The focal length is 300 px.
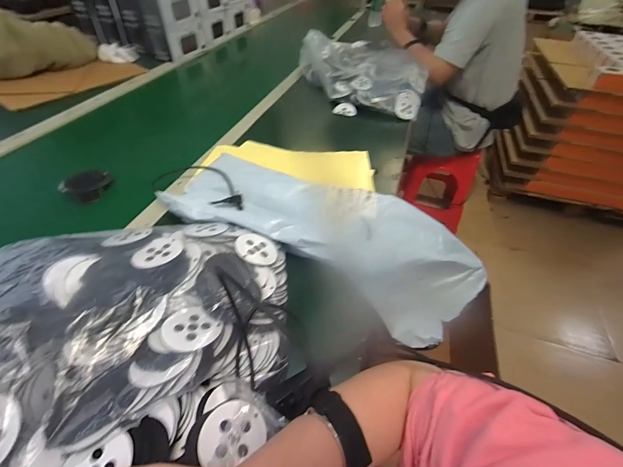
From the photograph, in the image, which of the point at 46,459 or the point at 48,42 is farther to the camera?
the point at 48,42

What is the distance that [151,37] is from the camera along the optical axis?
3.527 feet

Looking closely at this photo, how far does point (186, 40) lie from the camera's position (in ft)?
3.527

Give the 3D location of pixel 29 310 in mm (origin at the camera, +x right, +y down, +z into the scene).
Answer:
(-279, 76, 298)

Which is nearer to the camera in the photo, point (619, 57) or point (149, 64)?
point (149, 64)

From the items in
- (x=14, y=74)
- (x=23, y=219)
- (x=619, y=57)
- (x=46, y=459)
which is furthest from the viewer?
(x=619, y=57)

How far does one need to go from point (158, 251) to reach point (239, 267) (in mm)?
111

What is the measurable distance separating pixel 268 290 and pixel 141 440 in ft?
0.628

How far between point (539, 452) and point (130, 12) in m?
1.471

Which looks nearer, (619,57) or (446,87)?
(446,87)

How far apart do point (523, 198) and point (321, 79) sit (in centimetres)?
146.2

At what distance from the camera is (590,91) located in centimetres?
129.1

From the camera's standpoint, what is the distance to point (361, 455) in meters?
0.266

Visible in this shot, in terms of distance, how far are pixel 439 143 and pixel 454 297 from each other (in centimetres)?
94.7

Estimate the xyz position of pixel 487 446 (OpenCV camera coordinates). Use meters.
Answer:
(0.131, 0.158, 0.224)

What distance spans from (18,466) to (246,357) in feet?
0.665

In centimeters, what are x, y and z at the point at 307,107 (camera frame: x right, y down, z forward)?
(-1.4, -44.3, 106.1)

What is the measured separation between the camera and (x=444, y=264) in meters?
0.488

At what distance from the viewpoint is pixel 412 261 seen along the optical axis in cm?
48.1

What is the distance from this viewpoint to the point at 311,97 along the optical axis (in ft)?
3.388

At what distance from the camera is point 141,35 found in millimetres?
1087

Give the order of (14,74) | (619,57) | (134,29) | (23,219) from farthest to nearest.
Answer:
(619,57)
(134,29)
(14,74)
(23,219)

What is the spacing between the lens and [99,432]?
0.268 metres
